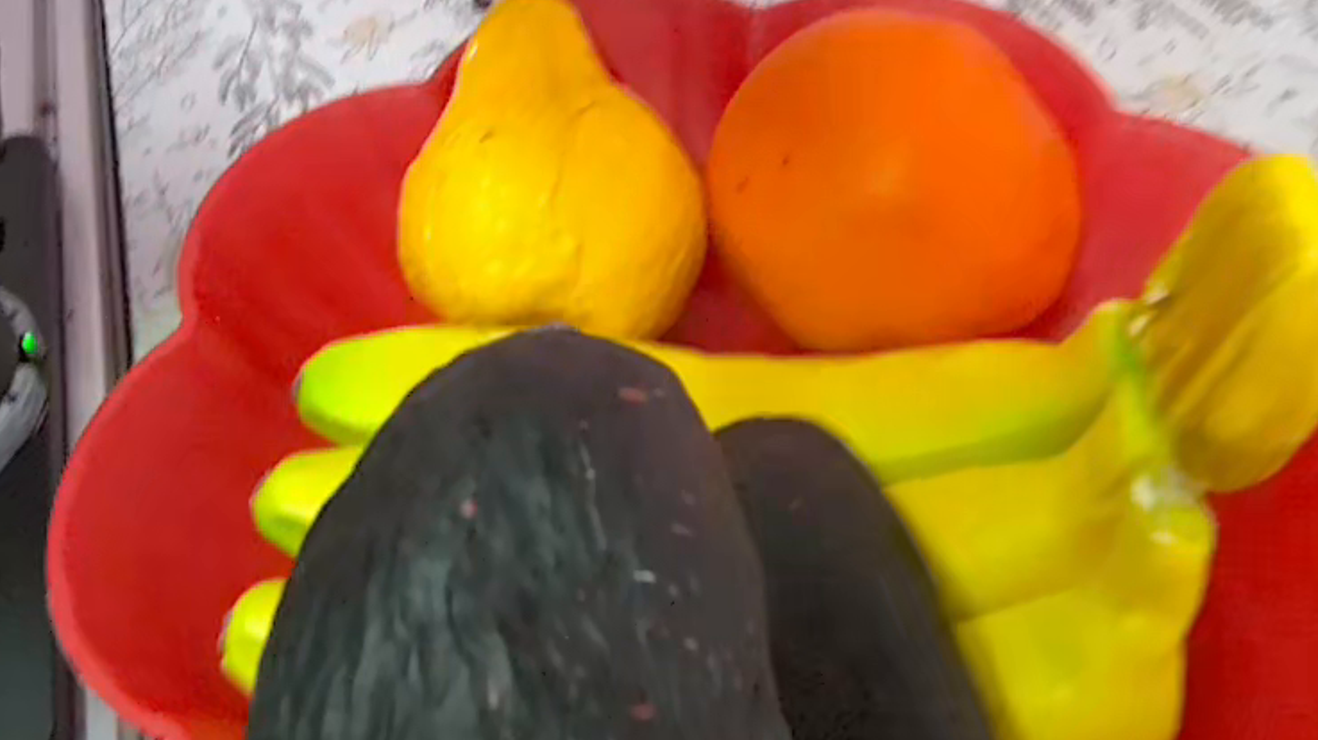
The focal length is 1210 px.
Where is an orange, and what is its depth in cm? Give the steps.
Location: (886, 181)
Endpoints: (707, 193), (1074, 161)
Size in pixels = sqrt((1074 - 707)**2 + (193 - 161)**2) = 368 px
Real size ~ 7.6 cm
Depth = focal length * real size / size in pixels = 1210 * 7.6 / 368 = 25.0 cm
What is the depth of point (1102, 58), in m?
0.356
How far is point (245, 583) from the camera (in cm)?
23.9
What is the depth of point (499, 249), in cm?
25.0
